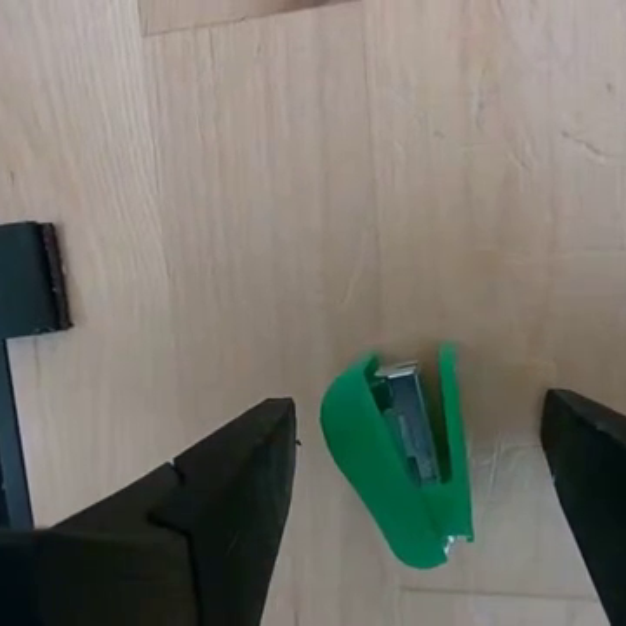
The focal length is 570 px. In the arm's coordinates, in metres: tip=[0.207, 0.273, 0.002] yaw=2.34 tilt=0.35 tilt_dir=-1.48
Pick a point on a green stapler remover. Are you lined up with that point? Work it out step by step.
Green stapler remover: at (406, 456)
Spot straight below the gripper: (418, 412)
Gap right in the image ≈ 0.000 m
Gap up in the image ≈ -0.006 m
Image right, in the arm's axes = (cos(yaw), sin(yaw)) = (cos(2.34), sin(2.34)) = (-0.696, 0.718)
Image up, in the arm's axes = (-sin(yaw), cos(yaw)) = (-0.718, -0.696)
Move = gap right × image right + gap up × image up = 0.000 × (-0.696, 0.718) + (-0.006) × (-0.718, -0.696) = (0.004, 0.004) m
Goal = tip + move = (0.207, 0.273) + (0.004, 0.004) = (0.211, 0.277) m
Distance to move = √(0.004² + 0.004²) = 0.006 m
Lined up (within 0.02 m)? 0.006 < 0.02, so yes
